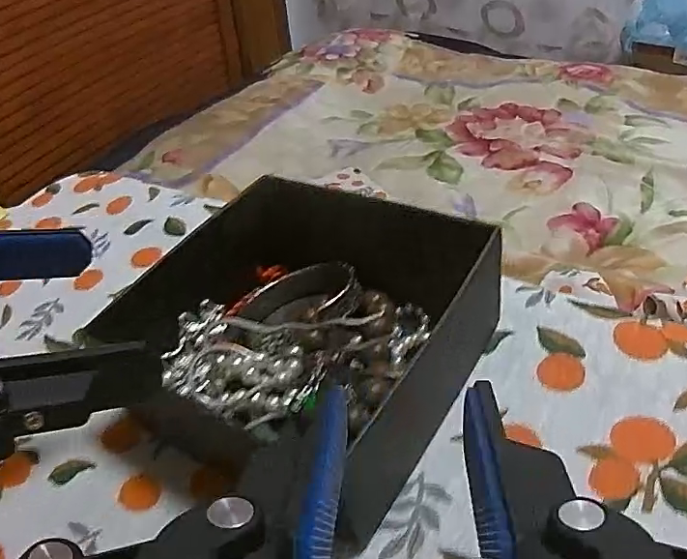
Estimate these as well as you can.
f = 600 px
Q: does the camera sit more than 50 centimeters from the surface at (56, 155)
A: yes
Q: In this photo, does the surface at (448, 422) lie less than 30 centimeters from the point the shot was taken from?
A: yes
Q: The surface at (26, 83) nearer to the lens than the surface at (207, 111)?
A: yes
Q: How far apart are the surface at (26, 83) and the surface at (448, 422) in real space, point to point (centimeters)? Just the number.
A: 97
Q: Which is the far one, the surface at (272, 513) or the surface at (201, 92)?
A: surface at (201, 92)
Q: Can you estimate how far the surface at (56, 155) is from the surface at (272, 513) (centimeters)? Just the number.
A: 108
Q: how far is it the surface at (201, 92) to the surface at (207, 111)
Report lengths in centimeters. Just the number.
A: 20
